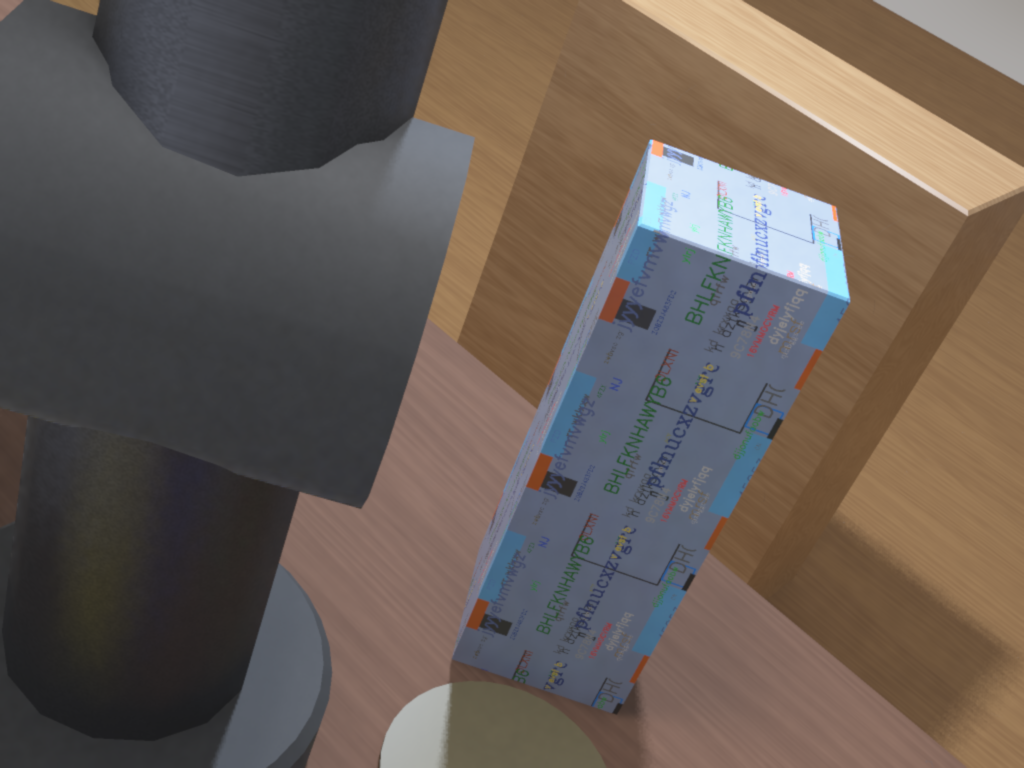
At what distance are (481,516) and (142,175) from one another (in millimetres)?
321

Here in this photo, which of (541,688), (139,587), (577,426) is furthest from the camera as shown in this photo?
(541,688)

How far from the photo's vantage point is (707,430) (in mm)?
430

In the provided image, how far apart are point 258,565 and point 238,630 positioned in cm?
2.8

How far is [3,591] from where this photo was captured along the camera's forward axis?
425mm

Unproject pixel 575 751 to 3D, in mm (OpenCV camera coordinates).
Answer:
(24, 140, 487)

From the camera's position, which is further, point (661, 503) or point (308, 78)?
point (661, 503)

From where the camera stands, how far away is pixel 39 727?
39.0 cm

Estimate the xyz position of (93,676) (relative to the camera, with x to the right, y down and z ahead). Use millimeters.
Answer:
(-123, 86, 377)

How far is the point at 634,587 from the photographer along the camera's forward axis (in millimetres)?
474

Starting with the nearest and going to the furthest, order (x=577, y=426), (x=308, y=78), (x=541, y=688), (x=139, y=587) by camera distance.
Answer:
(x=308, y=78) < (x=139, y=587) < (x=577, y=426) < (x=541, y=688)

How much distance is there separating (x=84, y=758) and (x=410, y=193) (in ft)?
0.682

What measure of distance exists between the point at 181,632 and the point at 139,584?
24 mm

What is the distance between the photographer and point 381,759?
45.7 centimetres

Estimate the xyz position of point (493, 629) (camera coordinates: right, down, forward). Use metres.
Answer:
(-0.007, 0.095, 0.496)

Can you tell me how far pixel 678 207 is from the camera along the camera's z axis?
0.409m

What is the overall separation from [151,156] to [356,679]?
0.847 feet

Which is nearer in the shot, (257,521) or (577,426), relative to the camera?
(257,521)

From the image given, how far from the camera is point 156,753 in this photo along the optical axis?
1.297ft

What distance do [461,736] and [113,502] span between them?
0.191 m

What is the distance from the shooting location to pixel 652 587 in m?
0.472

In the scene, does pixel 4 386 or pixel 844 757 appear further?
pixel 844 757

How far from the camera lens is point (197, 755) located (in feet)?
1.310
